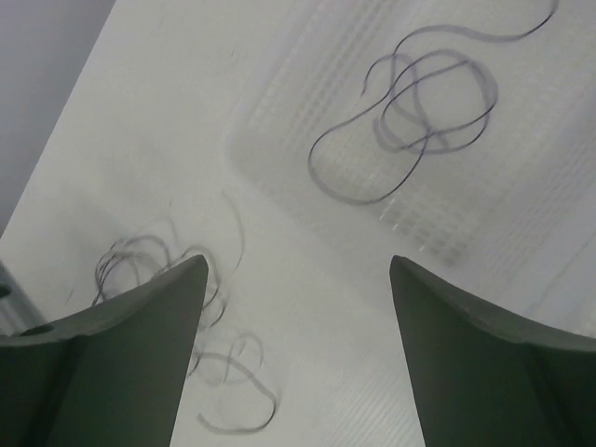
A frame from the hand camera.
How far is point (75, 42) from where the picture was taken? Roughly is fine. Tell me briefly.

Point (75, 42) appears at a camera distance of 0.62 m.

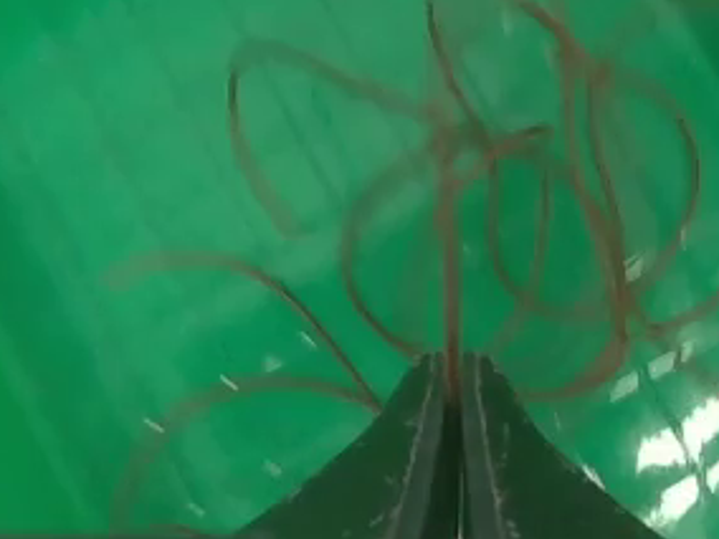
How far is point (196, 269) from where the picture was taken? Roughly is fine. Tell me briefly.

Point (196, 269) appears at a camera distance of 0.29 m.

